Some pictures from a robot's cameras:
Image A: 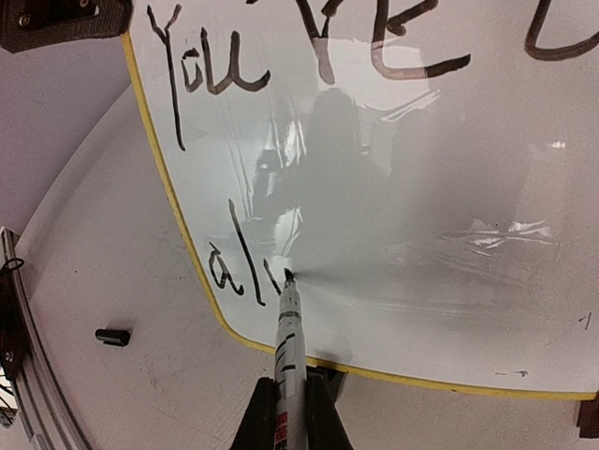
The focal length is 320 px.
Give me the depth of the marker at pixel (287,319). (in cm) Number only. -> 11.0
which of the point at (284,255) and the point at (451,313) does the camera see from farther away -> point at (284,255)
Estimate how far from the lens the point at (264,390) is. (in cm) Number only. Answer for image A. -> 8.2
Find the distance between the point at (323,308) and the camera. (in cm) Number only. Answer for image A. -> 14.1
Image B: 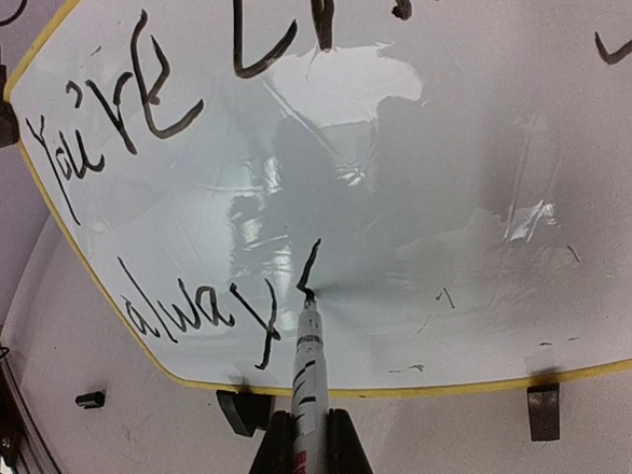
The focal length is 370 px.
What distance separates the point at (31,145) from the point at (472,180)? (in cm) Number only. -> 20.7
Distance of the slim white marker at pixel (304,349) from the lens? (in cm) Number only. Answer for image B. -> 10.8
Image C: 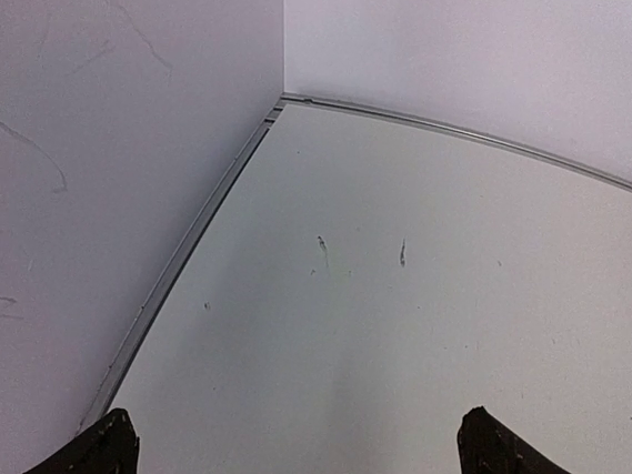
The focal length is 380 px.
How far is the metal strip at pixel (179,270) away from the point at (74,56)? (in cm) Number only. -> 17.5
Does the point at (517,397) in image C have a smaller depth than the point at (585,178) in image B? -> no
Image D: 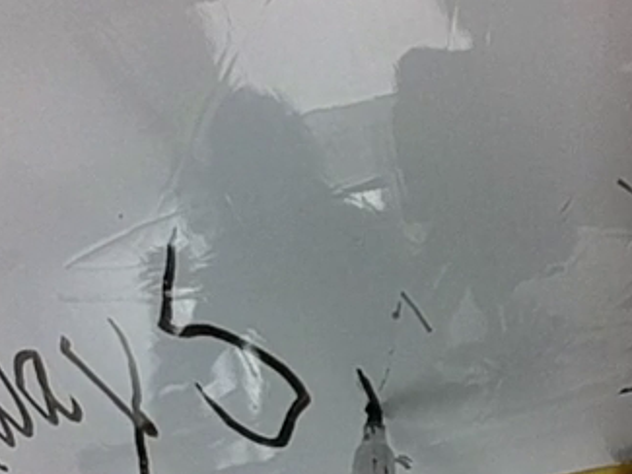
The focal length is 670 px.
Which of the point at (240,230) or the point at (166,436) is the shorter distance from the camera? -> point at (240,230)
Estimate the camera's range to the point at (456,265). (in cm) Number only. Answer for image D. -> 11.7
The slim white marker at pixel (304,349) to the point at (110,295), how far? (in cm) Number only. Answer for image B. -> 14.4
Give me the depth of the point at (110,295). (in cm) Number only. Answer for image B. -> 19.3
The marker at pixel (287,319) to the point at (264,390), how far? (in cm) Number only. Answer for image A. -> 3.2
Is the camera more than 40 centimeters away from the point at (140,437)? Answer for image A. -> no
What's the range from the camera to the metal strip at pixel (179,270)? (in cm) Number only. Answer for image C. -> 27.6
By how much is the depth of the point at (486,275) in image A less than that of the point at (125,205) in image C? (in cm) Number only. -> 11.8
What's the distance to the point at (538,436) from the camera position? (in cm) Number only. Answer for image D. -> 12.6
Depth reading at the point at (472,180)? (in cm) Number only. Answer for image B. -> 10.1
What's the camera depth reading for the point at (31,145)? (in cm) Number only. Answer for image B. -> 15.4
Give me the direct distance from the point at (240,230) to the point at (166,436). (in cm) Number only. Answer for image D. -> 6.2
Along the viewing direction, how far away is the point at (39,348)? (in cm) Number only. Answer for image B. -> 37.3
